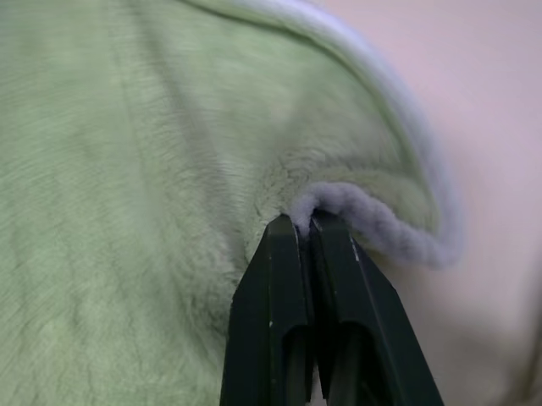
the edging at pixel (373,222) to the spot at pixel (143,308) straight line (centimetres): 6.7
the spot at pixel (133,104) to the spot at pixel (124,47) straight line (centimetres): 2.4
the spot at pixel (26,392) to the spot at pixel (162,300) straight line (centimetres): 4.3
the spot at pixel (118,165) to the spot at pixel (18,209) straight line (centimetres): 3.4
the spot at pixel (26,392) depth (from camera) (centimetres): 8.8
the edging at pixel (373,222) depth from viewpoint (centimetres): 8.9
